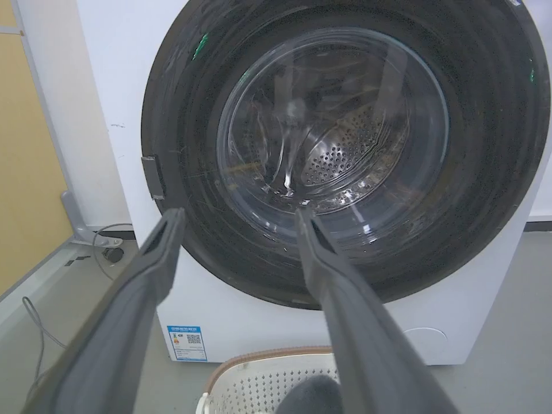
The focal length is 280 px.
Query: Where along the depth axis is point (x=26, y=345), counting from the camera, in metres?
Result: 0.660 metres
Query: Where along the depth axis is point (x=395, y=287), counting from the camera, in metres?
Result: 0.454 metres
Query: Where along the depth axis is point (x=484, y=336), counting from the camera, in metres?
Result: 0.689 metres
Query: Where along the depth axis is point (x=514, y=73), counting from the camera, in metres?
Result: 0.310 metres
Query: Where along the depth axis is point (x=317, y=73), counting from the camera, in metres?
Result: 0.366 metres
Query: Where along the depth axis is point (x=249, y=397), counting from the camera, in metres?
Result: 0.500 metres
